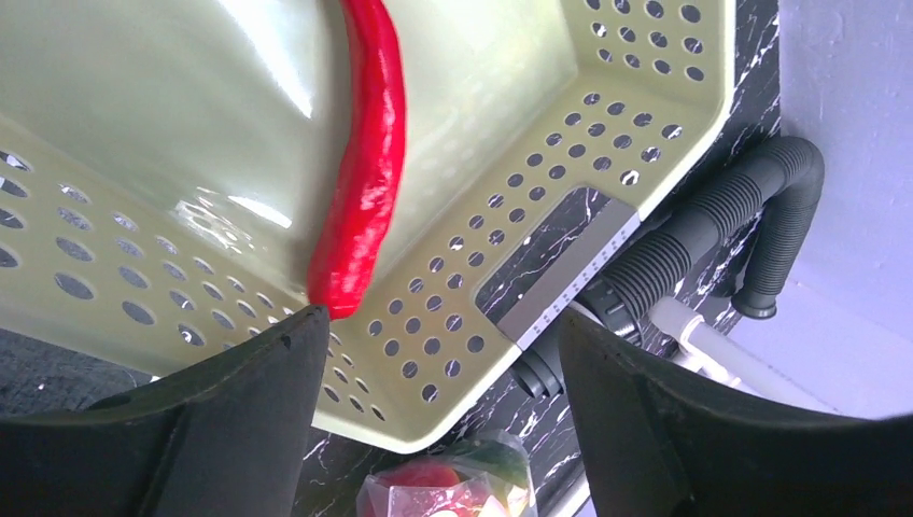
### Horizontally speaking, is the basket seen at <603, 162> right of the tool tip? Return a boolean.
true

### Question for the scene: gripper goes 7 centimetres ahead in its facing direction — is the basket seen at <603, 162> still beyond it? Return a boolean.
true

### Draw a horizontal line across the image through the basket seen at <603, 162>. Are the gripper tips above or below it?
below

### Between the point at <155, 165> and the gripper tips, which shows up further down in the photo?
the gripper tips

